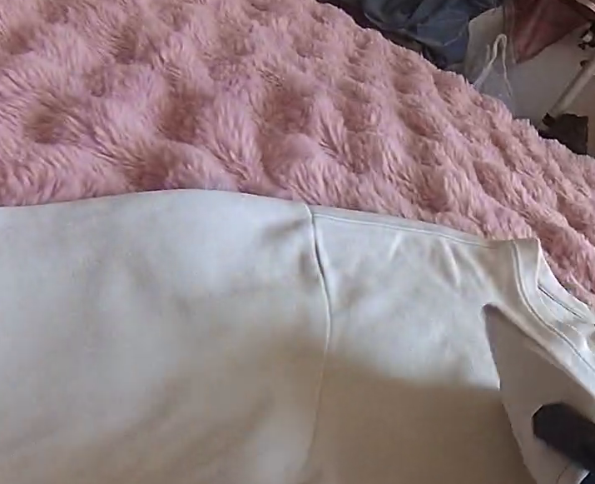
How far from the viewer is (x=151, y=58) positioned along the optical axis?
440mm

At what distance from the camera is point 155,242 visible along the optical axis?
0.991 feet

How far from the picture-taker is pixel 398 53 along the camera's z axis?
32.57 inches

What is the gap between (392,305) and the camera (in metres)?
0.350

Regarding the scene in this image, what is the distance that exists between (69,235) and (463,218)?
0.292 metres

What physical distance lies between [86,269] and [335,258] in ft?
0.490

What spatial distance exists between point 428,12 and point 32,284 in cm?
130.5

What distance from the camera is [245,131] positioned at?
0.431m

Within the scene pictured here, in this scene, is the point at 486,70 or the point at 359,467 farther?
the point at 486,70

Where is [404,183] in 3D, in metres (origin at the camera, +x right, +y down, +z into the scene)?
(0.082, -0.046, 0.480)

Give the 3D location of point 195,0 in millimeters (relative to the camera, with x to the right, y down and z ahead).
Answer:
(-104, -236, 570)

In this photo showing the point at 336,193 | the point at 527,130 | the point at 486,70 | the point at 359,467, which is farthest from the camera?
the point at 486,70

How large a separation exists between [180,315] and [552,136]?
55.74 inches

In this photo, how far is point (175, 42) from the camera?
458mm

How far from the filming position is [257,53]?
53.4 centimetres

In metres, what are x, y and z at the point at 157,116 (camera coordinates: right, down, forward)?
(-0.092, -0.083, 0.393)

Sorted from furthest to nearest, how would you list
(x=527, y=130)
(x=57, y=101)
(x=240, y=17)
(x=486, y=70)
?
(x=486, y=70) → (x=527, y=130) → (x=240, y=17) → (x=57, y=101)

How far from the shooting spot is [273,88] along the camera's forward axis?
1.671ft

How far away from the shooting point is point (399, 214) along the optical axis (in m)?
0.435

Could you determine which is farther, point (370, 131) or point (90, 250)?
point (370, 131)

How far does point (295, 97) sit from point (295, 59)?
0.122 meters

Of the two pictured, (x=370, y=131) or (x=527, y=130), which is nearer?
(x=370, y=131)

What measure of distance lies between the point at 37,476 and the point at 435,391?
0.659ft
